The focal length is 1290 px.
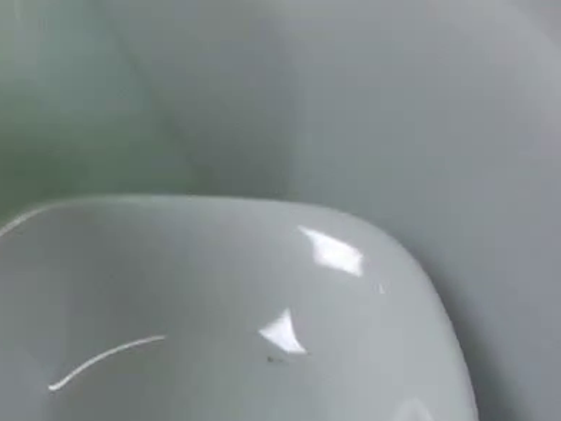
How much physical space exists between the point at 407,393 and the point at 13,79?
0.250 metres

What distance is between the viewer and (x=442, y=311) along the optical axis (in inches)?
12.47

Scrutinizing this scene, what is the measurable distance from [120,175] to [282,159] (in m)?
0.076

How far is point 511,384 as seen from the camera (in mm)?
320

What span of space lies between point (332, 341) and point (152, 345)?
0.146 feet

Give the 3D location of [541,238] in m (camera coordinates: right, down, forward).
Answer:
(0.060, 0.007, 0.306)

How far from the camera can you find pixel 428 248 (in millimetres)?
346

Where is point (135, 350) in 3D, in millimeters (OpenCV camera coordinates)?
(-36, 34, 316)

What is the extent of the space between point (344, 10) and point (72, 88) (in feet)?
0.521

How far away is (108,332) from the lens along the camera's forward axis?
1.034 feet

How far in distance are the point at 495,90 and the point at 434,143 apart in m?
0.029

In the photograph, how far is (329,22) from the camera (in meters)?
0.380

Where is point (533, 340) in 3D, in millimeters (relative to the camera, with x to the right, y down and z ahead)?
(59, 31, 311)

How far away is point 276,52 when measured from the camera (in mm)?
410

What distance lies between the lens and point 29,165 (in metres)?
0.459

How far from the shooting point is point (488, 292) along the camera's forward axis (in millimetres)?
325

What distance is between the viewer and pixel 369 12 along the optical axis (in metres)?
0.361
